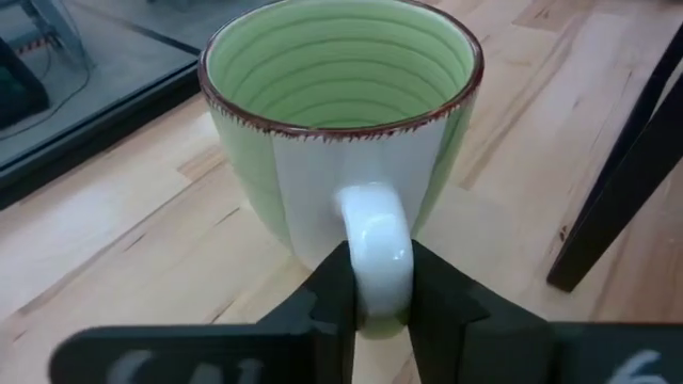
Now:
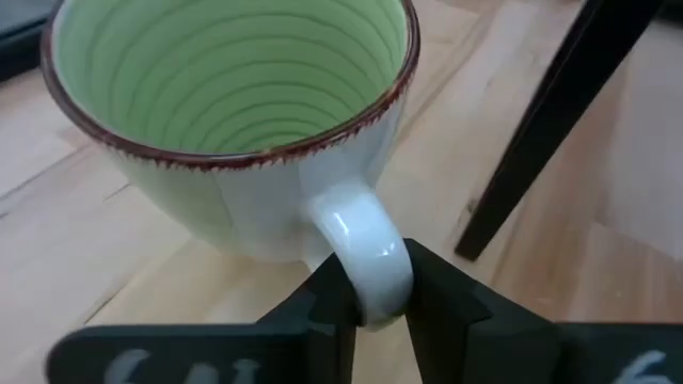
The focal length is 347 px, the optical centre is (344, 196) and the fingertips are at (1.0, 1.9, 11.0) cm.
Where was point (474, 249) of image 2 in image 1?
[569, 279]
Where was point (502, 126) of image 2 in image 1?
[593, 149]
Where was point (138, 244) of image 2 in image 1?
[241, 267]
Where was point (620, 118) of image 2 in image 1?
out of view
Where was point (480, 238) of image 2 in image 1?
[576, 269]
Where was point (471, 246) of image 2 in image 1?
[566, 277]
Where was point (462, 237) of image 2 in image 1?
[555, 264]
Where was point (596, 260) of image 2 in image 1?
out of view
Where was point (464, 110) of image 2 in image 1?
[549, 135]
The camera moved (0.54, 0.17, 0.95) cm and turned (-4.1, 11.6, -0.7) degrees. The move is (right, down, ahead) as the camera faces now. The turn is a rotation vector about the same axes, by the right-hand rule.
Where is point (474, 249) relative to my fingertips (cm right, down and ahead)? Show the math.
In image 1: (569, 279)
Lens distortion: small
With the camera's turn undone = (569, 279) rotated by (4.1, -11.6, 0.7) degrees = (477, 248)
Parallax in x = 477 - 474 = 3 px, too small to triangulate
Estimated depth ≈ 15.6 cm
Right of the camera = (x - centre x) × depth / focal length = (474 - 344) × 15.6 / 347 = 5.8 cm
Down from the camera = (y - centre y) × depth / focal length = (249 - 196) × 15.6 / 347 = 2.4 cm
Offset = (right, down, depth) - fingertips = (5.8, 2.4, 15.6) - (1.0, 1.9, 11.0) = (4.8, 0.5, 4.6) cm
Between the fingers? no
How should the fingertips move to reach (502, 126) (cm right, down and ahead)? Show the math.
In image 1: (593, 149)
Lens distortion: small
With the camera's turn undone = (593, 149) rotated by (4.1, -11.6, 0.7) degrees = (502, 132)
Parallax in y = 132 - 126 = 6 px, too small to triangulate
Estimated depth ≈ 22.4 cm
Right of the camera = (x - centre x) × depth / focal length = (502 - 344) × 22.4 / 347 = 10.2 cm
Down from the camera = (y - centre y) × depth / focal length = (126 - 196) × 22.4 / 347 = -4.5 cm
Offset = (right, down, depth) - fingertips = (10.2, -4.5, 22.4) - (1.0, 1.9, 11.0) = (9.2, -6.4, 11.4) cm
Between the fingers? no
